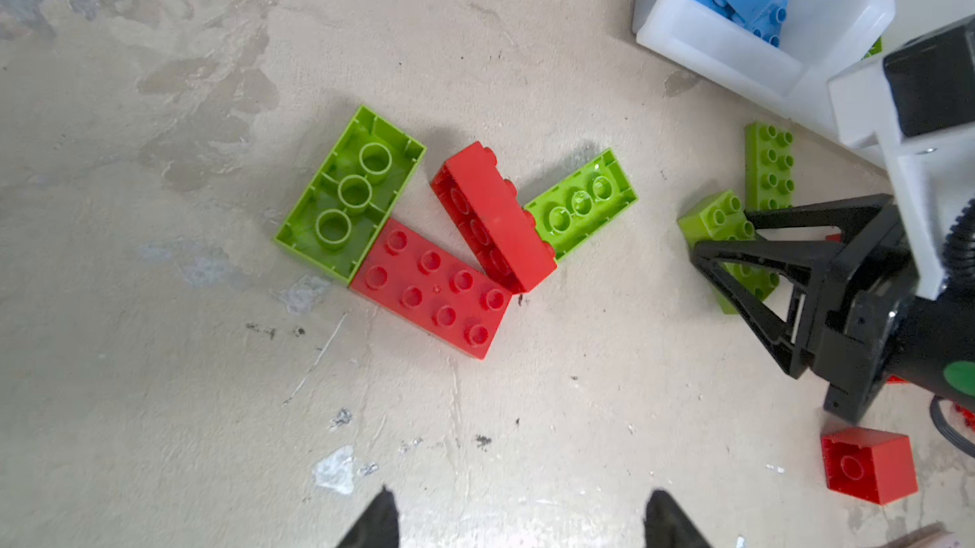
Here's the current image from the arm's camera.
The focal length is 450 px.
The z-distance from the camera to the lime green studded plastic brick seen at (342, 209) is 18 cm.
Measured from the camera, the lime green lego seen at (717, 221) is 27 cm away.
